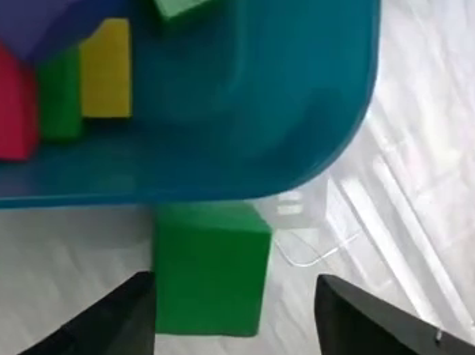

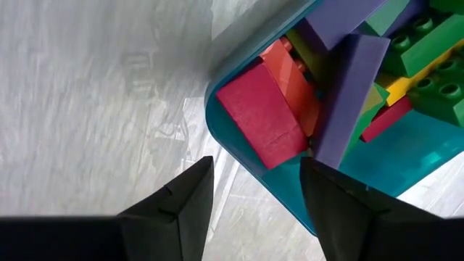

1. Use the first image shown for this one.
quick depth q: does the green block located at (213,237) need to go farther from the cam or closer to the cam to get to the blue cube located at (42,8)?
Closer
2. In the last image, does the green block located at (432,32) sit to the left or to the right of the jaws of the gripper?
Right
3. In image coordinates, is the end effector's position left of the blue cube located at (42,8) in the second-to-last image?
No
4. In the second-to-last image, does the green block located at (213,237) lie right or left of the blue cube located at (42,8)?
Right
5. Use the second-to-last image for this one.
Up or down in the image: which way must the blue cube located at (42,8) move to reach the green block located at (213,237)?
Down
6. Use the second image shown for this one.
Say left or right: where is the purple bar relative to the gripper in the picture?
Right
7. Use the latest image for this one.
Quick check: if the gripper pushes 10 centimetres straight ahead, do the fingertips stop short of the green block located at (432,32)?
No
